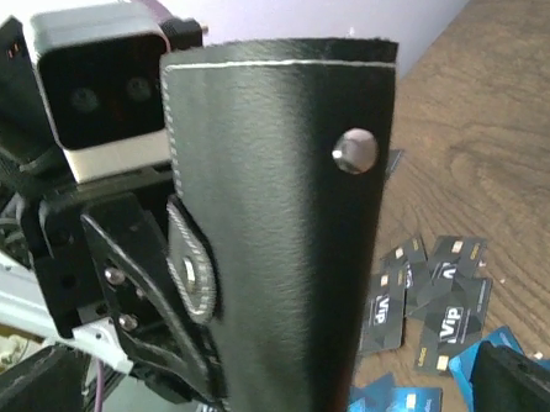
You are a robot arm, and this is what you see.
Distance from camera: which is greater, point [416, 167] or point [317, 281]?
[A] point [416, 167]
[B] point [317, 281]
-> [A]
Distance from camera: which is greater, point [128, 407] or point [121, 264]?
[A] point [121, 264]
[B] point [128, 407]
-> [B]
Distance from camera: which is greater, point [236, 386] or point [548, 300]?
[A] point [236, 386]
[B] point [548, 300]
-> [B]
Range to point [58, 69]?
[A] 282 millimeters
[B] 149 millimeters
-> [B]
Determine the distance from point [128, 407] to point [317, 281].
[A] 842 millimeters
[B] 1791 millimeters
[C] 1228 millimeters
[D] 2611 millimeters
-> [A]
Using depth, how far is point [121, 264] from point [416, 167]?
[A] 308 millimeters
[B] 455 millimeters
[C] 208 millimeters
[D] 672 millimeters
-> [B]
